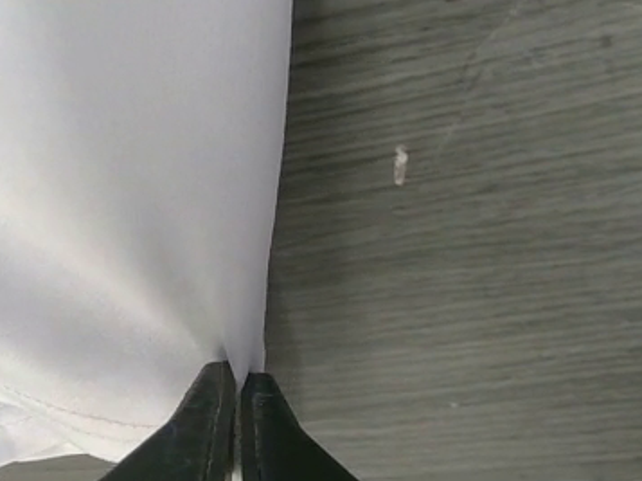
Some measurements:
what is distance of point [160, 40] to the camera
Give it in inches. 5.6 inches
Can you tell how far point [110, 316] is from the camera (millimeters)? 167 millimeters
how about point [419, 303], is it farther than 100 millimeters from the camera yep
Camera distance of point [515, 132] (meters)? 0.150 meters
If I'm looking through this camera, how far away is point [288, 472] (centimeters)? 8.6 centimeters
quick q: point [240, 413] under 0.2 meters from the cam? yep
